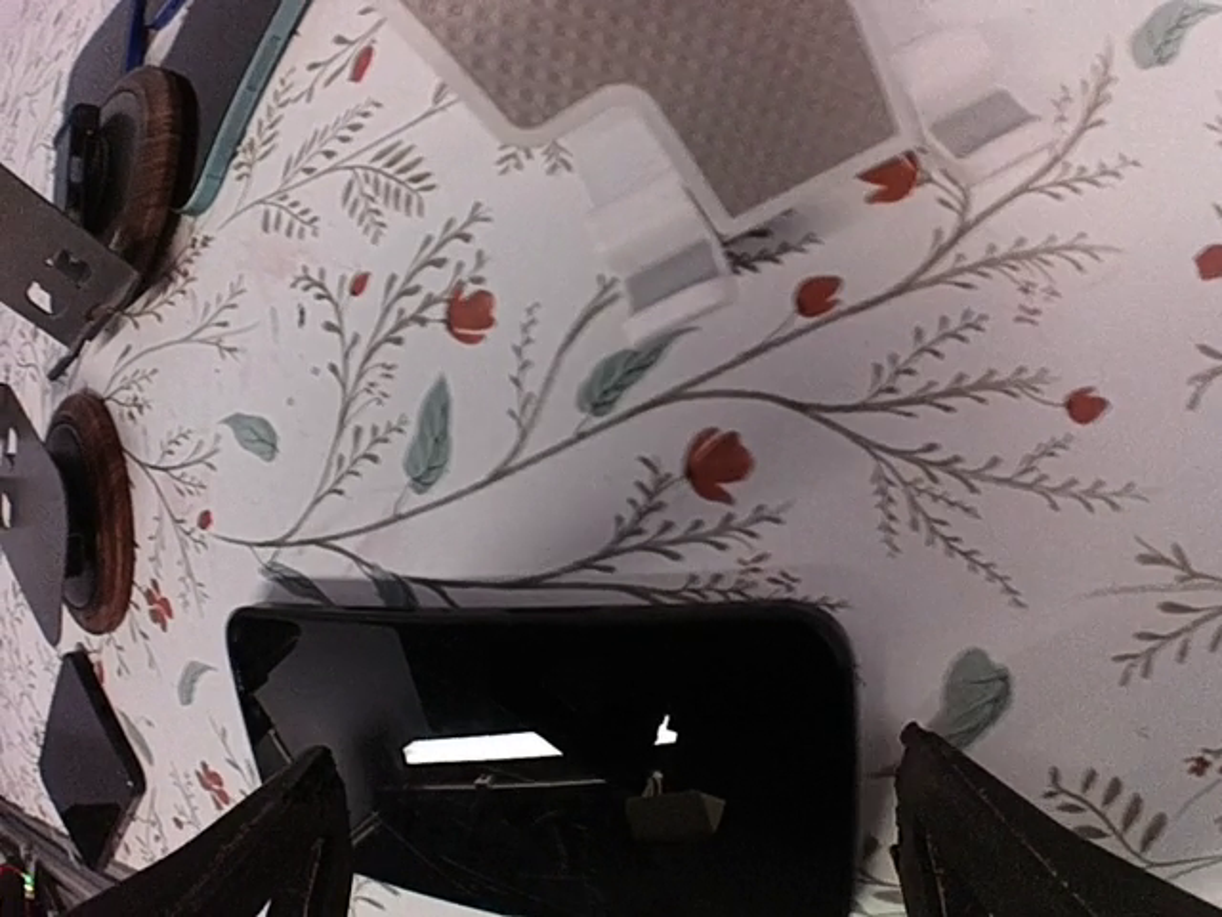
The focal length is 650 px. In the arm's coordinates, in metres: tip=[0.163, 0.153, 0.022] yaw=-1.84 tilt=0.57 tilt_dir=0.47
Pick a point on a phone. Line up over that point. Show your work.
Phone: at (90, 768)
Spot straight below the gripper: (650, 752)
Gap right in the picture ≈ -0.264 m
Gap up in the picture ≈ -0.088 m
Picture right, in the arm's axes = (cos(yaw), sin(yaw)) = (cos(-1.84), sin(-1.84)) = (-0.266, -0.964)
Picture up, in the arm's axes = (-sin(yaw), cos(yaw)) = (0.964, -0.266)
Move = gap right × picture right + gap up × picture up = -0.264 × (-0.266, -0.964) + (-0.088) × (0.964, -0.266) = (-0.015, 0.278) m
Goal = tip + move = (0.163, 0.153) + (-0.015, 0.278) = (0.148, 0.431) m
Length of the move = √((-0.015)² + 0.278²) = 0.278 m
Lined up before the move (within 0.02 m)? 0.278 ≥ 0.02, so no
